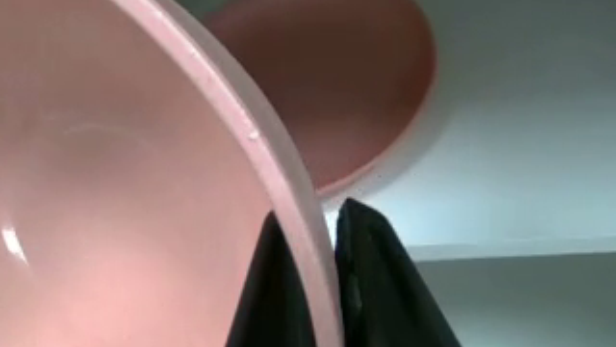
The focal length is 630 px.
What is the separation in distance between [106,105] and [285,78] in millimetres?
227

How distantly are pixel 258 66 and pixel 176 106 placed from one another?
24.2 centimetres

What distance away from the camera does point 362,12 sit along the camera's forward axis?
0.357m

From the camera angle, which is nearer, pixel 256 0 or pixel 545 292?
pixel 256 0

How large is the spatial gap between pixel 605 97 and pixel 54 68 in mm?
248

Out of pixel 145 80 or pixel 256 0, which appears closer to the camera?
pixel 145 80

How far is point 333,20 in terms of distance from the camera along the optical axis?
0.362m

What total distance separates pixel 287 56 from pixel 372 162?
9.7 cm

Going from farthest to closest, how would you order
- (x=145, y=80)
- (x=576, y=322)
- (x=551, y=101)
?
(x=576, y=322) → (x=551, y=101) → (x=145, y=80)

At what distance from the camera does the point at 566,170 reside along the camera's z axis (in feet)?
0.925

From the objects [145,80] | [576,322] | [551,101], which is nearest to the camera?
[145,80]

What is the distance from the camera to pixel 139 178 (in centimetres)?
14.4

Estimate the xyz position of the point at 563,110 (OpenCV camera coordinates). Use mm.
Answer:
(117, -28, 297)

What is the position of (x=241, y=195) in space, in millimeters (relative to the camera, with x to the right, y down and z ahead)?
(-14, 5, 131)

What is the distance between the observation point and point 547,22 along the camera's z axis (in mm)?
324

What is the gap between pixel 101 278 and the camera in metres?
0.153

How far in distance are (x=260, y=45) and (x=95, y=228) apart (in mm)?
238

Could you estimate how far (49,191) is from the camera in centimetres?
15.1

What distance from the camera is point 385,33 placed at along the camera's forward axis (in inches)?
13.65

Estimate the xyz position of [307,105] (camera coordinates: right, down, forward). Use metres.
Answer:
(-0.001, -0.035, 0.343)

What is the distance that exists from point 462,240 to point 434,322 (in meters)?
0.197

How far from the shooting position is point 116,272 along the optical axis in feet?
0.497

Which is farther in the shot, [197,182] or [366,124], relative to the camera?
[366,124]
